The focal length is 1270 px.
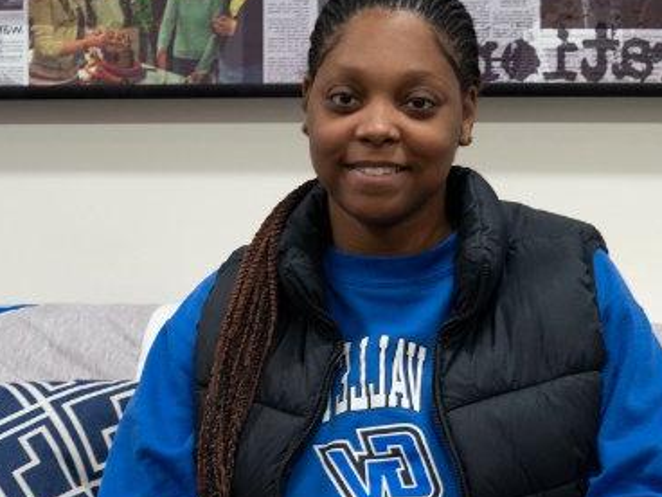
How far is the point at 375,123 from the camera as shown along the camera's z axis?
3.90 feet

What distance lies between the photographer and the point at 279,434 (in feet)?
4.00

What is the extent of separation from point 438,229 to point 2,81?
0.80 m

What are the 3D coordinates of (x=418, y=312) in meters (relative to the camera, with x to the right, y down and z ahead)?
(0.09, 0.06, 1.25)

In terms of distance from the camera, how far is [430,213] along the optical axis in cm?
129

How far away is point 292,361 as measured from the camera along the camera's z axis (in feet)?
4.11

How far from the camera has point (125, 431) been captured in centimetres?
130

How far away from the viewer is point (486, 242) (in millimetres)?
1228

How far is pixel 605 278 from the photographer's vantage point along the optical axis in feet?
4.10

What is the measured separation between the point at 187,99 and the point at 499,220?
2.27 ft

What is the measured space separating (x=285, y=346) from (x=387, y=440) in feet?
0.49

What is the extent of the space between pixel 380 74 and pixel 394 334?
9.9 inches

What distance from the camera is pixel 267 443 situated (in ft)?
4.01

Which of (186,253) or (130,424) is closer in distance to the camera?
(130,424)

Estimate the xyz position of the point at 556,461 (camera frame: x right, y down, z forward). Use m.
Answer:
(0.21, 0.20, 1.18)

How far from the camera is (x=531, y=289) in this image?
1240 millimetres

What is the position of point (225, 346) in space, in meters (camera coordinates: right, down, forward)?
(-0.10, 0.10, 1.26)

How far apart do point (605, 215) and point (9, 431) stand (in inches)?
33.5

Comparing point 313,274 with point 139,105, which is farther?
point 139,105

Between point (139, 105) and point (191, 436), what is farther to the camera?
point (139, 105)

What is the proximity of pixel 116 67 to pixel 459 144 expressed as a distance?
2.30ft
